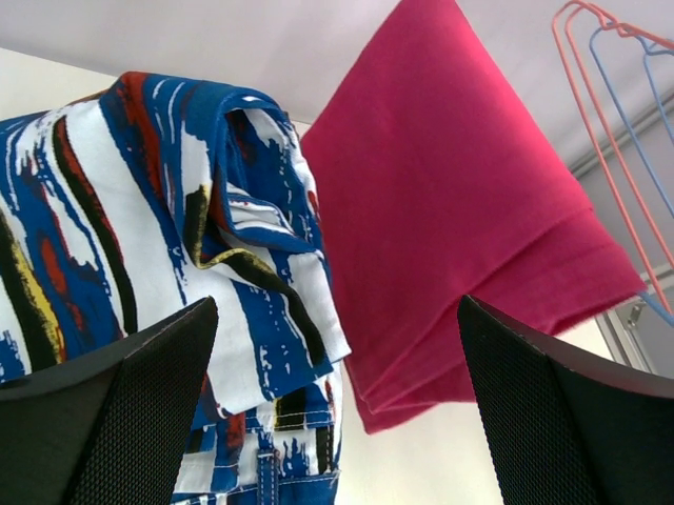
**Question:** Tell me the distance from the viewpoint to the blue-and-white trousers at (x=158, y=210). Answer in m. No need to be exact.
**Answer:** 0.25 meters

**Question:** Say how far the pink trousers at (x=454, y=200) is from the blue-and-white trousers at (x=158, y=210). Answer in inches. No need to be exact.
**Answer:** 7 inches

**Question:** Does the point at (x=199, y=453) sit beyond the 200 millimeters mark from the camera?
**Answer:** Yes

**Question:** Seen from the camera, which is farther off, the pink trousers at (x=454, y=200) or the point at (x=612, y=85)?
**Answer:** The point at (x=612, y=85)

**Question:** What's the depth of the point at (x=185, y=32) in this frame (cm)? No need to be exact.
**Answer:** 55 centimeters

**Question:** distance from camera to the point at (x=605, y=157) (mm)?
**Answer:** 893 millimeters

